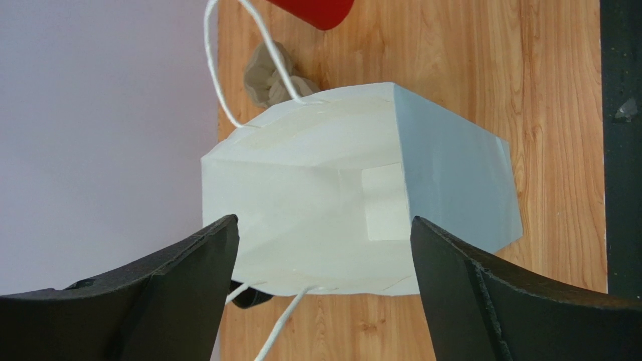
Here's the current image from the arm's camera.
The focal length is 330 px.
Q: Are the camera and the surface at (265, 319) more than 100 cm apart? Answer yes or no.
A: no
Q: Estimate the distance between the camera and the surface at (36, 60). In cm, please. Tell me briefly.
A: Maybe 53.1 cm.
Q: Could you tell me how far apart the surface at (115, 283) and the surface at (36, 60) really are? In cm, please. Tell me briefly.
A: Estimated: 66.7 cm.
